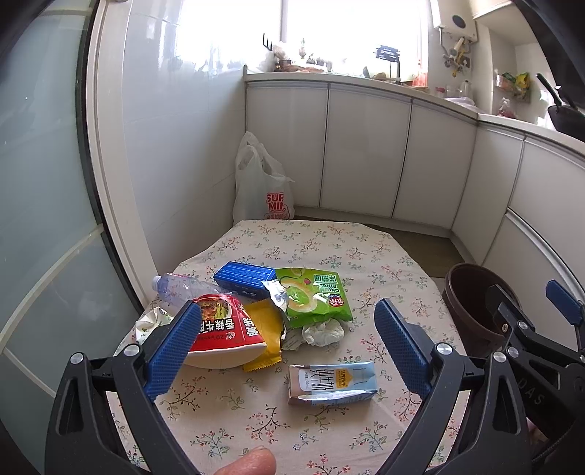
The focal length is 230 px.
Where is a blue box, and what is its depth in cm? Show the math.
Position in the image: (245, 276)
Opposite edges: (239, 294), (249, 264)
Size in the image = sqrt((249 - 239)^2 + (294 - 264)^2) = 32 px
True size: about 6.1 cm
Depth = focal length * true size / size in the image = 230 * 6.1 / 32 = 43.8 cm
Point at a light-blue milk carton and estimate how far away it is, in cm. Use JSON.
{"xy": [330, 382], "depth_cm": 25.7}
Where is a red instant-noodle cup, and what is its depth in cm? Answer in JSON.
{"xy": [223, 330], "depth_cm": 27.1}
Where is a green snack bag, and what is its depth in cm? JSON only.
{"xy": [314, 296], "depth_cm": 35.7}
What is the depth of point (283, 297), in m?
0.34
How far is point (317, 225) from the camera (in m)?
0.67
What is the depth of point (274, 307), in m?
0.37
